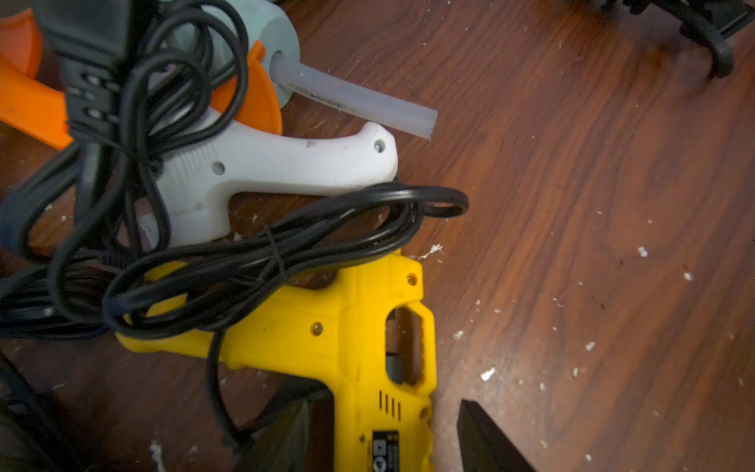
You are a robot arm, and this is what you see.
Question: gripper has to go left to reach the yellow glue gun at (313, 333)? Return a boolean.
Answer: true

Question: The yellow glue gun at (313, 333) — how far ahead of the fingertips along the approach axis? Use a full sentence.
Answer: Moving straight along its axis, the tool tip reaches the level of the yellow glue gun at (313, 333) after 0.3 in.

